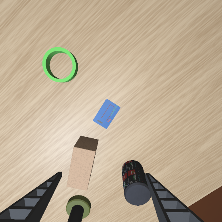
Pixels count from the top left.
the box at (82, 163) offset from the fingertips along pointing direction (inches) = 7.8
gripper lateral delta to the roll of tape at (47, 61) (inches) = left: 7.0
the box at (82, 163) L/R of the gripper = left
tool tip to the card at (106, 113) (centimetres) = 27.5
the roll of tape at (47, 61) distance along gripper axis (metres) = 0.260
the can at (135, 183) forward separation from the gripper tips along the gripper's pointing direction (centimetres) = 17.0
